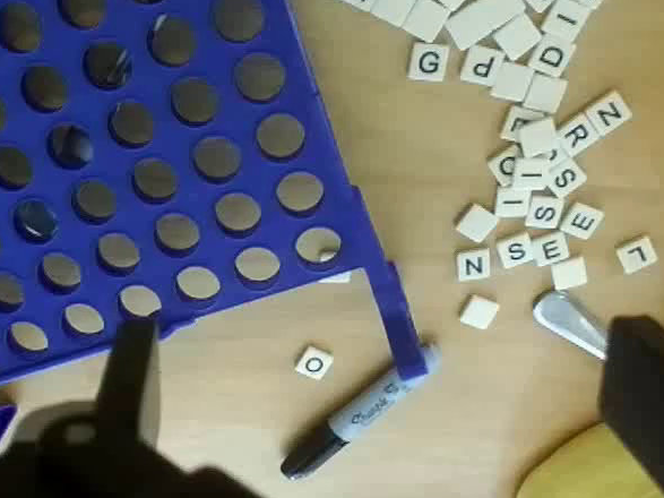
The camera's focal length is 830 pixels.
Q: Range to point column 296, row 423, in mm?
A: Roughly 568 mm from the viewpoint.
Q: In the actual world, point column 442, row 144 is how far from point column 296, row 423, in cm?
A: roughly 21.8 cm
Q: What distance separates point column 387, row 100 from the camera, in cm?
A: 46.0 cm from the camera.
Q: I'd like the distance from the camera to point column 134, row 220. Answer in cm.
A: Roughly 44.4 cm.
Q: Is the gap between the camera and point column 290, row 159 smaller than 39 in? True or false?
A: true
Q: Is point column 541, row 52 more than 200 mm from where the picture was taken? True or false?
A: true
